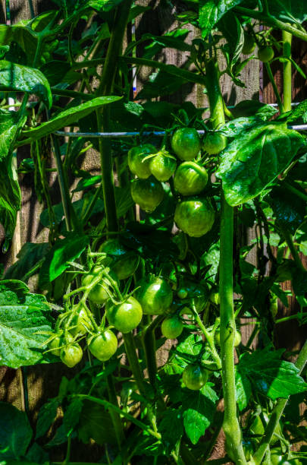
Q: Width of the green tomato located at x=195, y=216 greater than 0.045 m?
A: no
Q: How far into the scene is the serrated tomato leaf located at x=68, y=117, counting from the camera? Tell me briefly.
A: Close to 0.544 m.
